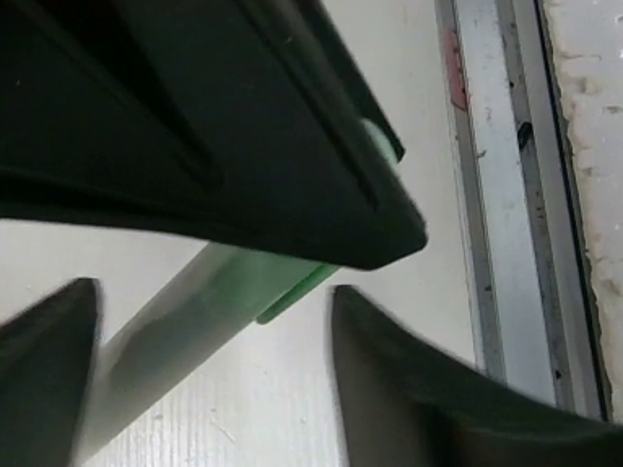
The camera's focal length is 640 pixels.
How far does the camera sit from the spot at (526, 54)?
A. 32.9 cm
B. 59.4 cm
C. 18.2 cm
A
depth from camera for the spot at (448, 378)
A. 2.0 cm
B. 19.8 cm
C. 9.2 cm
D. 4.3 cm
C
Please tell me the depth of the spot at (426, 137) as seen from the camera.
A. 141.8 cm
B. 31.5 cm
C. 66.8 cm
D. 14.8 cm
B
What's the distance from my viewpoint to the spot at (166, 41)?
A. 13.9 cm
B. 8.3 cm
B
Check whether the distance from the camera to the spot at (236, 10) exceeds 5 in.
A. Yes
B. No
B
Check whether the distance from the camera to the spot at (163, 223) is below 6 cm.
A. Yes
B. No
B
